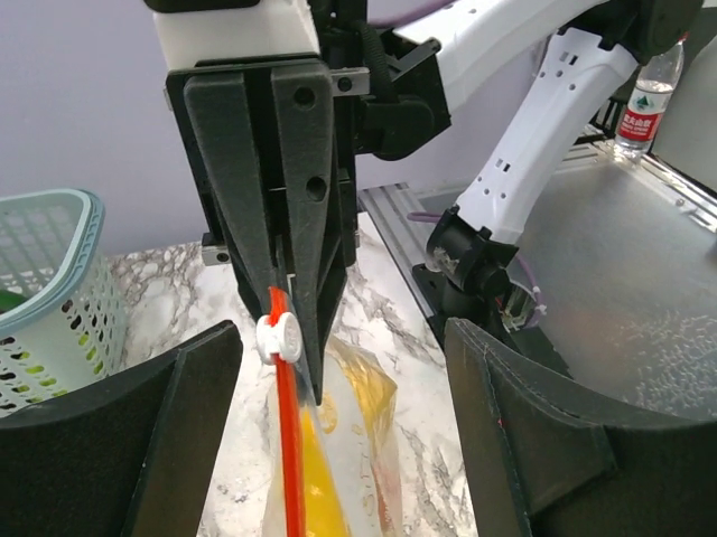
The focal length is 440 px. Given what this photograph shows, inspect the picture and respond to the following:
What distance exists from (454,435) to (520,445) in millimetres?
394

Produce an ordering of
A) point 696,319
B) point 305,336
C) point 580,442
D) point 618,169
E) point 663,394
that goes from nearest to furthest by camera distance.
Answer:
1. point 580,442
2. point 305,336
3. point 663,394
4. point 696,319
5. point 618,169

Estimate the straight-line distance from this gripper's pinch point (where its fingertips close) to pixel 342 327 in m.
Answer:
0.404

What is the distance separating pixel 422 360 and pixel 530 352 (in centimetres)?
12.9

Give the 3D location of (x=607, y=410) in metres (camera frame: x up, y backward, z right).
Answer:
(-0.023, -0.072, 0.041)

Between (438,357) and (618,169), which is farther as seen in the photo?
(618,169)

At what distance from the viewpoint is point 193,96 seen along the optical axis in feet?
0.483

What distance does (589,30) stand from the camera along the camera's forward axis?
0.369 metres

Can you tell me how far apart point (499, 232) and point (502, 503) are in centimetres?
36.8

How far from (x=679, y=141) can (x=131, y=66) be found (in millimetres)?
2526

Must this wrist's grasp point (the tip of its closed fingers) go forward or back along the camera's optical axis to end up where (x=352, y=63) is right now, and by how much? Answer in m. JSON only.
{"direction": "forward", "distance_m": 0.103}

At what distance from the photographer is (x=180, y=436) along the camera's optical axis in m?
0.100

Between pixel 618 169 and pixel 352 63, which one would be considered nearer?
pixel 352 63

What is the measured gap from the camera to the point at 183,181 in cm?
64.1

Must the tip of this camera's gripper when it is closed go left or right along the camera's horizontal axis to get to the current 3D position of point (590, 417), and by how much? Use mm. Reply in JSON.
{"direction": "right", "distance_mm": 42}

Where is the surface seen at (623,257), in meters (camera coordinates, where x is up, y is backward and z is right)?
(0.025, -0.645, 0.386)

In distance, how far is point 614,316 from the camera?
1.844 feet

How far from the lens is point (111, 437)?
0.072m

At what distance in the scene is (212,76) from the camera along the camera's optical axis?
149 millimetres

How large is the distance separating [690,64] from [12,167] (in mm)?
2607

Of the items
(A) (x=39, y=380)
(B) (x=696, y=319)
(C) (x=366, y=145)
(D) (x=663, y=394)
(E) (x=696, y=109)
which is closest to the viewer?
(C) (x=366, y=145)

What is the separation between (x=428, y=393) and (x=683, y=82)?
2.424 m

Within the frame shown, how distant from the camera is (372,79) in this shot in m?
0.257

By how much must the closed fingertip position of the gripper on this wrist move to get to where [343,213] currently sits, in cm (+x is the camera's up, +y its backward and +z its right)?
(4.7, -5.6, -0.2)

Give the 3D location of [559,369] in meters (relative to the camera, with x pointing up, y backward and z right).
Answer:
(-0.110, -0.502, 0.226)

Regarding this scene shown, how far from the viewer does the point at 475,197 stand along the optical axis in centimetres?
44.8

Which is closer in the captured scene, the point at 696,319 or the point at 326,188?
the point at 326,188
